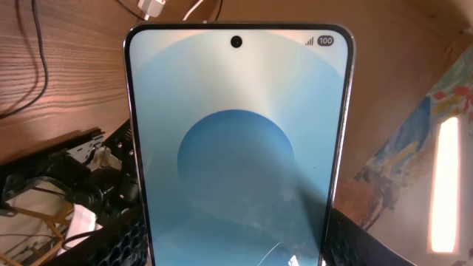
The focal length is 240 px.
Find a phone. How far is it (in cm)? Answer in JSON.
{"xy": [239, 86], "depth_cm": 7.5}
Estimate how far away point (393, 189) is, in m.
2.06
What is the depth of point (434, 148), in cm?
187.2
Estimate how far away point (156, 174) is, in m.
0.09
